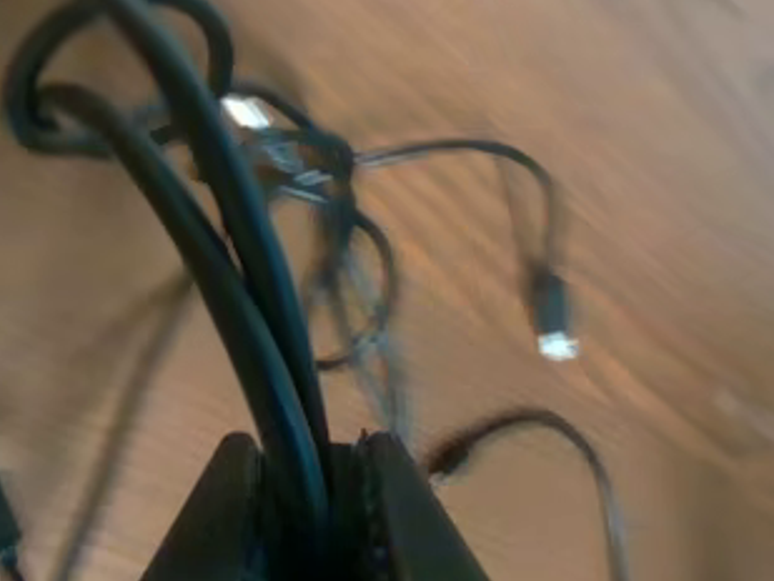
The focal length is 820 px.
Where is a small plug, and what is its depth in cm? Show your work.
Location: (549, 294)
Edges: (544, 267), (560, 359)
Size in pixels = sqrt((560 - 544)**2 + (359 - 267)**2) = 93 px
Real size ~ 4.4 cm
Depth = focal length * real size / size in pixels = 820 * 4.4 / 93 = 38.8 cm
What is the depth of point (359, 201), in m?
0.32
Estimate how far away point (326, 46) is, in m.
0.32
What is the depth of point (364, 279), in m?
0.32
